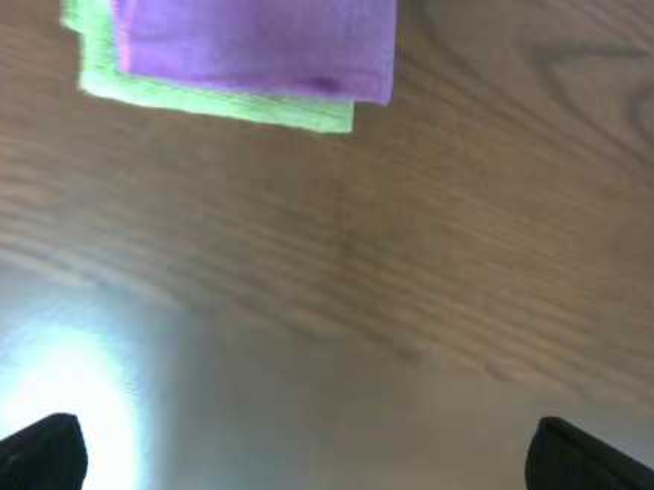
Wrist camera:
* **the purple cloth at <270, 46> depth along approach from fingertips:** 0.212 metres
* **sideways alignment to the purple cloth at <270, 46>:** Left: 0.016 metres
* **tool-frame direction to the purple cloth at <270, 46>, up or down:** Up
